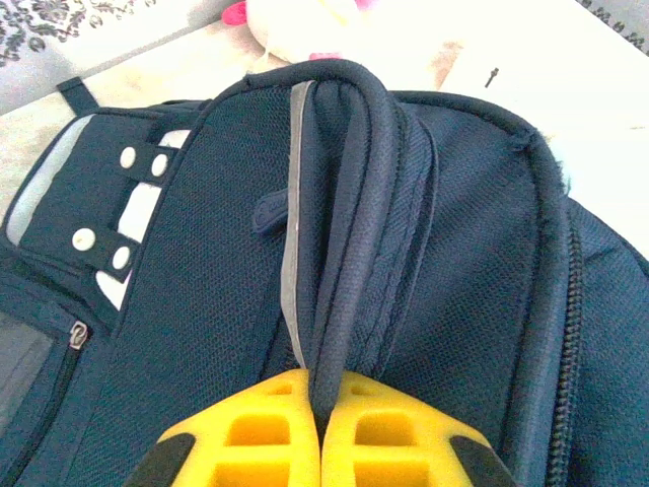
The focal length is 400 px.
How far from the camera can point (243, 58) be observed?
1.474 ft

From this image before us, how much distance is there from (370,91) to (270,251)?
55 millimetres

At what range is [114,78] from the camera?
16.70 inches

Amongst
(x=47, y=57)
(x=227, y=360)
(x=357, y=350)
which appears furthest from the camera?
(x=47, y=57)

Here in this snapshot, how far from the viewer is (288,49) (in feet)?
1.34

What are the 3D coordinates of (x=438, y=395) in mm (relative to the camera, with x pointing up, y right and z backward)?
(-35, 29, -94)

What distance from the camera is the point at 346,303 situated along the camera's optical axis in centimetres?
7.5

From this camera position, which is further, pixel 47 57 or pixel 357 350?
pixel 47 57

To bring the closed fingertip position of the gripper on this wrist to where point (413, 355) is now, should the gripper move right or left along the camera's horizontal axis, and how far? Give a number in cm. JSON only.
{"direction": "right", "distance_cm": 2.3}

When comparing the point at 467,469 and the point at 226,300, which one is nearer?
the point at 467,469

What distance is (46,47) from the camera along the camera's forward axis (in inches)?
15.25

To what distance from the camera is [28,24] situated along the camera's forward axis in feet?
1.19

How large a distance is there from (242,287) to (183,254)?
28 mm

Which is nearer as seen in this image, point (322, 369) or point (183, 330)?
point (322, 369)

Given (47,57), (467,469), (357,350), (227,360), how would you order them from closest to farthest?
(467,469)
(357,350)
(227,360)
(47,57)

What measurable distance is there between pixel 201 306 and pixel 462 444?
8.8 cm

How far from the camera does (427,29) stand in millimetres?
492

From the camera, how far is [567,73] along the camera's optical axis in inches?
19.00

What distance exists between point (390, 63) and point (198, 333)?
436mm

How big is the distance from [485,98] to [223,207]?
38.2 centimetres

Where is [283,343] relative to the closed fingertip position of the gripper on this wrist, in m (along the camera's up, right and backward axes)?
(0.008, -0.010, -0.017)

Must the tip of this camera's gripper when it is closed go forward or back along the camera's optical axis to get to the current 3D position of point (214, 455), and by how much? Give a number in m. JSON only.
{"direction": "back", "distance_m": 0.035}

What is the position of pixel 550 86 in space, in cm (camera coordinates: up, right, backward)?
(19.1, 27.8, -47.2)

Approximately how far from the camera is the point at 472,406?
91mm

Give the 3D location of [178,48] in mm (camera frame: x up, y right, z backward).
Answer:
(224, -157, -447)

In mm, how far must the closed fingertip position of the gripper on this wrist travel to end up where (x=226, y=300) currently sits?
44

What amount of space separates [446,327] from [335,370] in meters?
0.04
